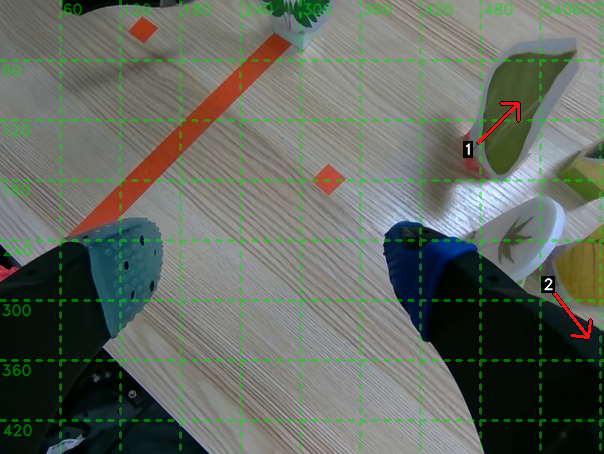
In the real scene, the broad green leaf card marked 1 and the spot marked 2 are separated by 20.9 centimetres, point to point.
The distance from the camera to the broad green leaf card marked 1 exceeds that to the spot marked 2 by 16.6 centimetres.
